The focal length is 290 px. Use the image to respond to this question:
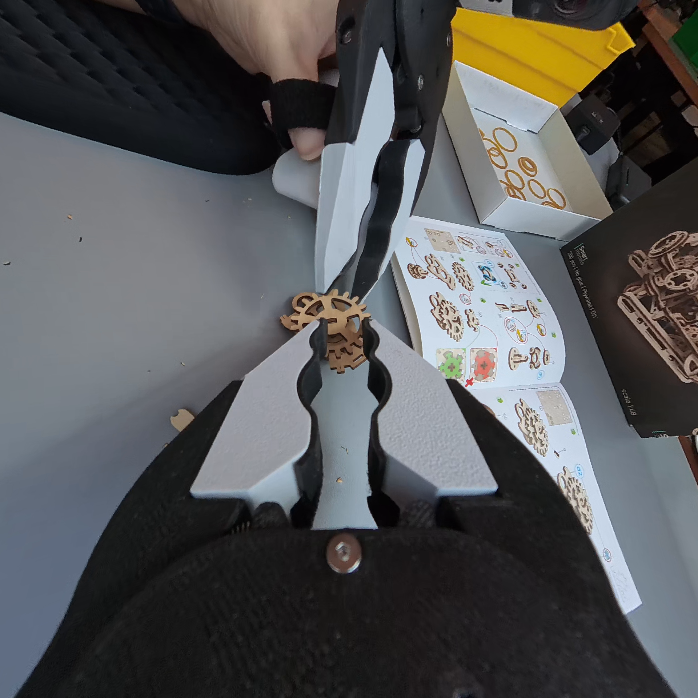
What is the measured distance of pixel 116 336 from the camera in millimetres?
143

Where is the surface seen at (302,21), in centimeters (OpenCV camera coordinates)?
(-2.2, -15.6, 14.0)

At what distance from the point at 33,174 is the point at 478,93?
42.3 centimetres

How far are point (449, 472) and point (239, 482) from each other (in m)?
0.048

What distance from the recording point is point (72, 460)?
0.400ft

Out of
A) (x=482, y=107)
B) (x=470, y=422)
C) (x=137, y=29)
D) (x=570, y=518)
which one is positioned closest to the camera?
(x=570, y=518)

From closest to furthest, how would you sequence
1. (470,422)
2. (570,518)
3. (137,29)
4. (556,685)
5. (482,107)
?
(556,685)
(570,518)
(470,422)
(137,29)
(482,107)

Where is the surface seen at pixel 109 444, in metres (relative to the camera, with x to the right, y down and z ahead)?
(-0.105, 0.042, 0.128)

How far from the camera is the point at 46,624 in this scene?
10.5 centimetres

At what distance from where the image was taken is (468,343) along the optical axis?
204 mm

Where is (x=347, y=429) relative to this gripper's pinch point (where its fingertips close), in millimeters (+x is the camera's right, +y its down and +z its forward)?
(1, 59, 15)

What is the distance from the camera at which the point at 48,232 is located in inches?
5.81

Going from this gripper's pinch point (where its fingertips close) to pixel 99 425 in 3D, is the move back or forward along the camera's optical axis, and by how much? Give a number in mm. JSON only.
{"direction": "back", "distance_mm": 24}

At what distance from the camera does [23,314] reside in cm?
13.3

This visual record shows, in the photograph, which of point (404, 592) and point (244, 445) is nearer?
point (404, 592)

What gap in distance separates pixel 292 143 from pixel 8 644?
0.755 ft

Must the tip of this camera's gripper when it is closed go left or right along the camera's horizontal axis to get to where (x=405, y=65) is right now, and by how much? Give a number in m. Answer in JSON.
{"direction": "right", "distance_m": 0.028}

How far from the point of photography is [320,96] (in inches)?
5.36

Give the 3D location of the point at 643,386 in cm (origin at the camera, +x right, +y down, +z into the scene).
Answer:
(25.2, 3.2, 25.0)

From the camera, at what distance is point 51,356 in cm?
13.1

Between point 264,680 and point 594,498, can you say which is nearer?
point 264,680

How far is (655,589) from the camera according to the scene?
208 mm

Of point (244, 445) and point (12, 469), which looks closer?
point (244, 445)

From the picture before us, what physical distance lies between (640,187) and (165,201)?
1.929ft

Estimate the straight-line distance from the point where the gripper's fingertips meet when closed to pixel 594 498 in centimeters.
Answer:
23.0

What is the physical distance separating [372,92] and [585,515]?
0.288m

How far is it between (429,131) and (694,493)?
375 millimetres
